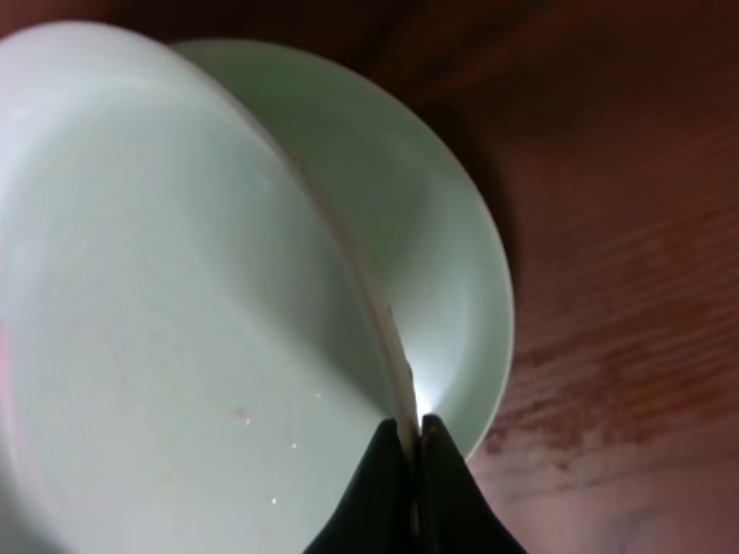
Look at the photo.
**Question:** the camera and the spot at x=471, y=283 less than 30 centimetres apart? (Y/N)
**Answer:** Y

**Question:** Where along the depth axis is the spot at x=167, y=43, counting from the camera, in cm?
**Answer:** around 18.0 centimetres

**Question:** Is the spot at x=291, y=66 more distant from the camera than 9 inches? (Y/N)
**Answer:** N

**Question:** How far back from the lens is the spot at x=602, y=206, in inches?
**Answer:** around 6.7 inches

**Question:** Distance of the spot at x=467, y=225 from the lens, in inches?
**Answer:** around 6.6 inches

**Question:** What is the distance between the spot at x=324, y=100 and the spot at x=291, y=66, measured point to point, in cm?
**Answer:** around 1.5 centimetres

